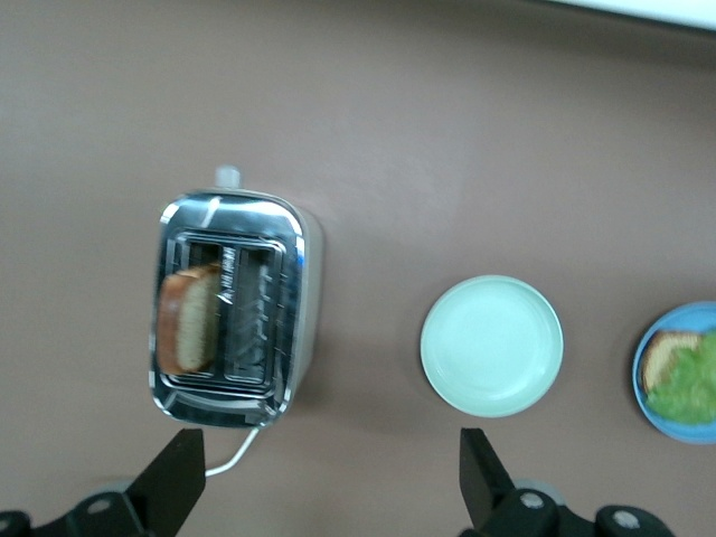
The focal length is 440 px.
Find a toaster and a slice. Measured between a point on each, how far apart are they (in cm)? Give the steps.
Toaster: at (260, 245), depth ≈ 43.8 cm
Slice: at (187, 316), depth ≈ 41.1 cm
Difference in the image plane ≈ 9.3 cm
Depth difference = 43.8 − 41.1 = 2.7 cm
Straight-line distance = √(difference in the image plane² + depth difference²) = √(9.3² + 2.7²) = 9.7 cm
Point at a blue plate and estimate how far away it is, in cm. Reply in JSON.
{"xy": [695, 318], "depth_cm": 60.4}
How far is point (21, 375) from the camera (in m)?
0.64
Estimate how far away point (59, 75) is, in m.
0.60
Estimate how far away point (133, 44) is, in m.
0.60
